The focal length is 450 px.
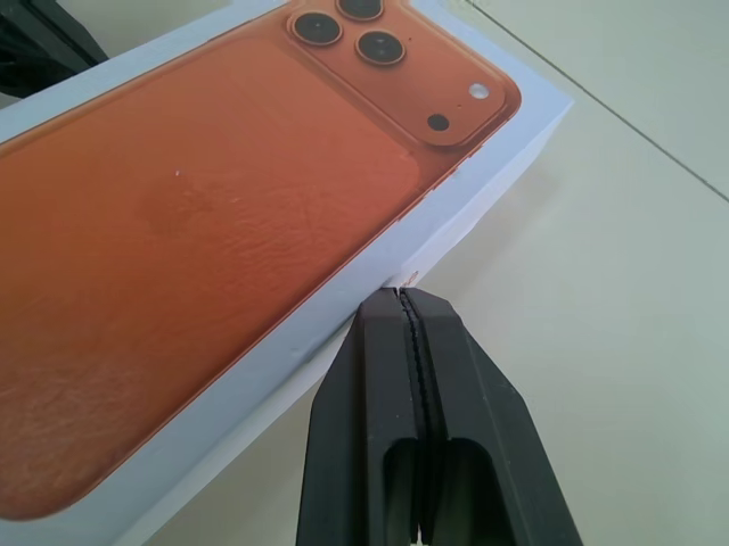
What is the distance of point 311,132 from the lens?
0.360 ft

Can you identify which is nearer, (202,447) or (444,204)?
(202,447)

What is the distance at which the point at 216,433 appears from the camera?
0.077 meters

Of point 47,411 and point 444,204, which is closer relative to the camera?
point 47,411

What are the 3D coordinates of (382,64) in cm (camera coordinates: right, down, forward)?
(0.6, -5.7, 12.3)

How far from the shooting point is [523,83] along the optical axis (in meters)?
0.126

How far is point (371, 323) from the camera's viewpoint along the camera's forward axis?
79mm

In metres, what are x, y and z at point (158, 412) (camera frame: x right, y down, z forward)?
(-0.035, 0.024, 0.078)

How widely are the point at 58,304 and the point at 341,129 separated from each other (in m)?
0.072

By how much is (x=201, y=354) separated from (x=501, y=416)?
5.4 centimetres

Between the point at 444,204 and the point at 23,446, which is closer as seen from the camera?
the point at 23,446

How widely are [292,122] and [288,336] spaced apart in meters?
0.055

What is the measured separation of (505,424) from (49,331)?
0.080 m

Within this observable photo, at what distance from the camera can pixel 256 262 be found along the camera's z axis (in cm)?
9.3

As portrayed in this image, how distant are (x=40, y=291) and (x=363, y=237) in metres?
0.064

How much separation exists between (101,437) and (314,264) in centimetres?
4.9

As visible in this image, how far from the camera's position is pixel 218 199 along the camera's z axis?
9.8 centimetres

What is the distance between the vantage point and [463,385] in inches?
2.52

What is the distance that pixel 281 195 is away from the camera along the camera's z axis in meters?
0.101

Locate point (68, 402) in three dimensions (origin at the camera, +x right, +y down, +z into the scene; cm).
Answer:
(-5.0, 2.2, 7.7)

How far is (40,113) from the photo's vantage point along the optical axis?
0.101m
